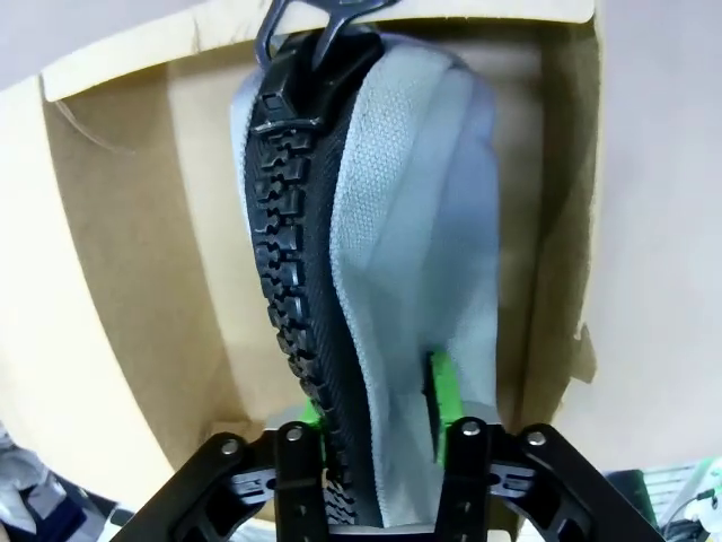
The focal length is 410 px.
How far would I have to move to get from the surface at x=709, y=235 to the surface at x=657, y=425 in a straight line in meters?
Roughly 0.141 m.
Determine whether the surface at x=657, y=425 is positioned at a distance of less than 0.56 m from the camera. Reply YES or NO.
YES.
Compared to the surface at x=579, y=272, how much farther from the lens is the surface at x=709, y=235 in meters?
Roughly 0.047 m.
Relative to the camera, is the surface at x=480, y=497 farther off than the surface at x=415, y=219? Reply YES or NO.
NO.
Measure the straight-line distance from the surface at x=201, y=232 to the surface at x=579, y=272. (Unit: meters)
Roughly 0.189 m.
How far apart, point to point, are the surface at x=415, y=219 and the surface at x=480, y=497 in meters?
Roughly 0.073 m.
